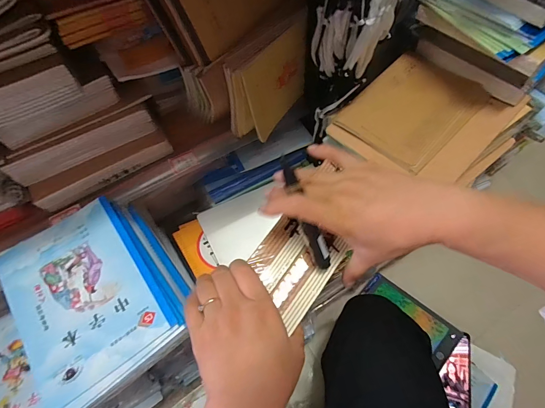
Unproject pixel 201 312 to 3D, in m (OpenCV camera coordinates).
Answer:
(-0.065, 0.100, 0.284)

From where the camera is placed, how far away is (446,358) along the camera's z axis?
0.62m

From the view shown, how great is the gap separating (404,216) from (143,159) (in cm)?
35.5

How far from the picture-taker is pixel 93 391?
310mm

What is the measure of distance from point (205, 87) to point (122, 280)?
0.825 feet

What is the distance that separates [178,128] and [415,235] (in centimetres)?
37.9

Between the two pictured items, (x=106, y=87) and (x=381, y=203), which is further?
(x=106, y=87)

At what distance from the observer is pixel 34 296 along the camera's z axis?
354 millimetres

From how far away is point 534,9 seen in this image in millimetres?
337

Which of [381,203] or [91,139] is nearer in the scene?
[381,203]

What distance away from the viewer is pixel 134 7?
36.0 centimetres

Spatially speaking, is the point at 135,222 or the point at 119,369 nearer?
the point at 119,369

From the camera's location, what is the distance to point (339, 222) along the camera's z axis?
27.6cm

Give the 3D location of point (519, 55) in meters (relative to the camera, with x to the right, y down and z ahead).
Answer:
(0.297, -0.179, 0.363)

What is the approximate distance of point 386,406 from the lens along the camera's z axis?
476mm

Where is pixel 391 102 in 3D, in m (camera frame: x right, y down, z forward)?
(0.174, -0.148, 0.447)

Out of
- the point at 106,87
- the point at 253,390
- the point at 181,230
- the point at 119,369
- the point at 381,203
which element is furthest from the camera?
the point at 181,230

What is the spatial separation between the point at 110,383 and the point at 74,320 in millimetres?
80

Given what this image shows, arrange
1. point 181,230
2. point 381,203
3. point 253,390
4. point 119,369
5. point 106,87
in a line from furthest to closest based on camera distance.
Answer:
point 181,230
point 106,87
point 119,369
point 381,203
point 253,390

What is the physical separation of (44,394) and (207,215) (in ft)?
0.99

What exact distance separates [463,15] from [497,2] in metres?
0.04

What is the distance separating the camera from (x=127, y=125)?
426 millimetres

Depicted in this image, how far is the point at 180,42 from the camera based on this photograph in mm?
357
